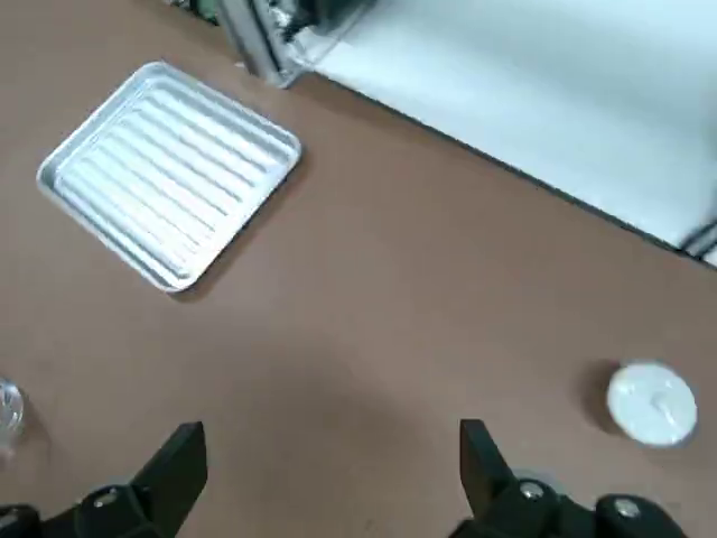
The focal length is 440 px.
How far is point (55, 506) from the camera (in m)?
0.355
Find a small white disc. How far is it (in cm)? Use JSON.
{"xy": [651, 401], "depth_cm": 27.9}
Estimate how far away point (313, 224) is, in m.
0.411
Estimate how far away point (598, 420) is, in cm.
31.3
